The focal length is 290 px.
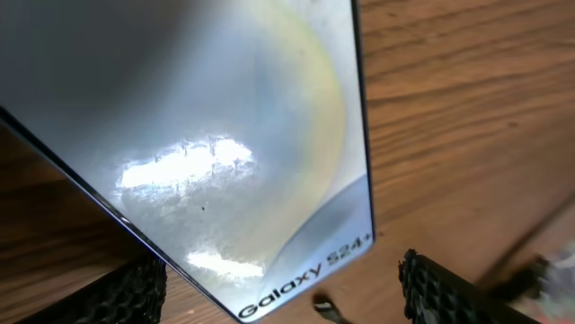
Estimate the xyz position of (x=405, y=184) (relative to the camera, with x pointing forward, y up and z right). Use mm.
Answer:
(144, -11, 58)

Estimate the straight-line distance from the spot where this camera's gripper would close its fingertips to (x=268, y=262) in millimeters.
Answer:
26

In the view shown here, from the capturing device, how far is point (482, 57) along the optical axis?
11.7 centimetres

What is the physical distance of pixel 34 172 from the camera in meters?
0.066

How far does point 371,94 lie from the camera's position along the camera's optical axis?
100 millimetres

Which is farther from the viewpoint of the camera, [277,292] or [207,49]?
[277,292]

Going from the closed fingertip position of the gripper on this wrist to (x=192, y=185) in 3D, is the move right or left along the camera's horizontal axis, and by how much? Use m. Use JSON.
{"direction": "left", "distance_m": 0.026}

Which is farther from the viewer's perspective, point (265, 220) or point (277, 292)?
point (277, 292)

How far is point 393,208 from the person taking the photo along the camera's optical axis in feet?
0.499

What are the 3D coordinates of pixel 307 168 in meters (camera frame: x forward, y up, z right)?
(0.100, -0.002, 0.007)

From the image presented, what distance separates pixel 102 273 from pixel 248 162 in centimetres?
5.8

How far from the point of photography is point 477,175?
0.178 m

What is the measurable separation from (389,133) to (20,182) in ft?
0.377

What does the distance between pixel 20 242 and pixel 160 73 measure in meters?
0.057

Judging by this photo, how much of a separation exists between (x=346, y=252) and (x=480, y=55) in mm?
103

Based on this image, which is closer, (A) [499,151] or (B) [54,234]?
(B) [54,234]

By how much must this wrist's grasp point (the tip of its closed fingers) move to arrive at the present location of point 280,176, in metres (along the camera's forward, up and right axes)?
(0.001, 0.029, -0.002)

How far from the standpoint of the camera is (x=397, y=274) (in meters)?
0.211

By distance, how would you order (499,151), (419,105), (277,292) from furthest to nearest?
(499,151), (277,292), (419,105)

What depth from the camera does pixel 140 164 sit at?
73mm

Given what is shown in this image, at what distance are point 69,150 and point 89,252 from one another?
0.118ft

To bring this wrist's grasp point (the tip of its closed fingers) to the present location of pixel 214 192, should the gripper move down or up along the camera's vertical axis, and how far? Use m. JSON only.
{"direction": "up", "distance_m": 0.025}

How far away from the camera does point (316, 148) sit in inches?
3.82

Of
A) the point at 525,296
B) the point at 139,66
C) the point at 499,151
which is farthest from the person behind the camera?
the point at 525,296

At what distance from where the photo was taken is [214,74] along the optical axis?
7.0cm

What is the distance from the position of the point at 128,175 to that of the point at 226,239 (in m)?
0.041

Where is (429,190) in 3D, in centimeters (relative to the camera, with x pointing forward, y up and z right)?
(16.0, -1.5, 7.7)
